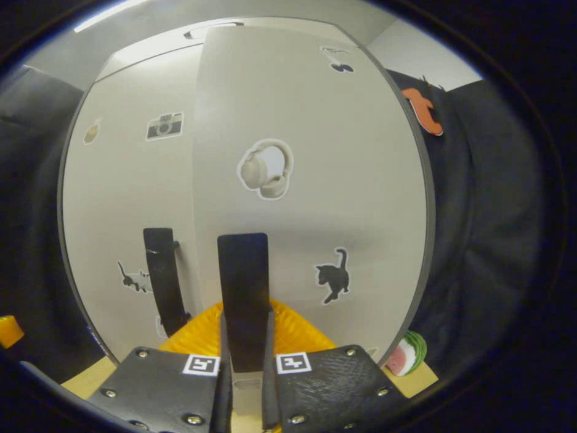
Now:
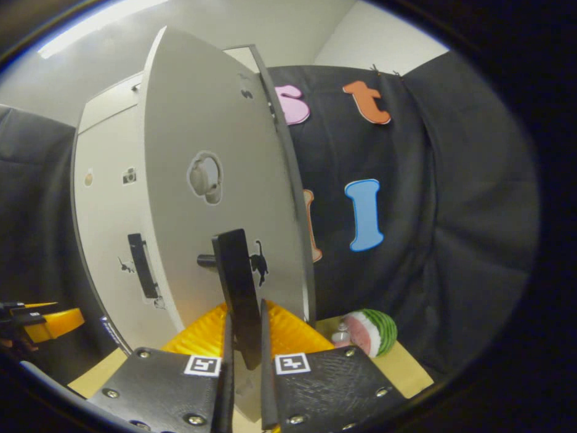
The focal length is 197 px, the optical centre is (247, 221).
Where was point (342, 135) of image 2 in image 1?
hidden
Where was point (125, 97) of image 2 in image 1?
[173, 42]
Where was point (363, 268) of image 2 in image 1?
hidden
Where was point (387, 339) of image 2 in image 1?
[417, 360]
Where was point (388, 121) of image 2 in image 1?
[441, 133]
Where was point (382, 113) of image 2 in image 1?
[435, 125]
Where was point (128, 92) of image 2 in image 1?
[178, 38]
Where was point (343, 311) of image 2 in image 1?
hidden
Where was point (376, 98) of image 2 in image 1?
[430, 108]
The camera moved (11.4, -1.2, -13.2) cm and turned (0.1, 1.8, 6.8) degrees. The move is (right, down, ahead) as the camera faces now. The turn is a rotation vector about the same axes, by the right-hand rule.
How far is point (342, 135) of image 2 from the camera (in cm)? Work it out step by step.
Same point in image 1: hidden, so can't triangulate
Depth ≈ 60.7 cm
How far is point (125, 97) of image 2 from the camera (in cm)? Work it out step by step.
Same point in image 1: (173, 42)
Lens distortion: too large to triangulate
Depth ≈ 30.7 cm
